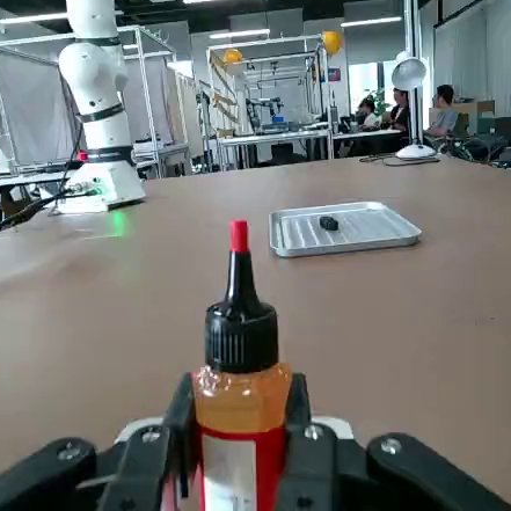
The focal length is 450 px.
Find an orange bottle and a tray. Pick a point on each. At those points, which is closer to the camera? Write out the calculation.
Orange bottle: at (242, 384), depth ≈ 12.4 cm
Tray: at (371, 226), depth ≈ 67.5 cm
Compare the depths: 12.4 < 67.5
Closer to the camera: orange bottle
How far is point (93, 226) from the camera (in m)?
0.933
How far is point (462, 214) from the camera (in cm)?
69.7
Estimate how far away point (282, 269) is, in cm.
53.3
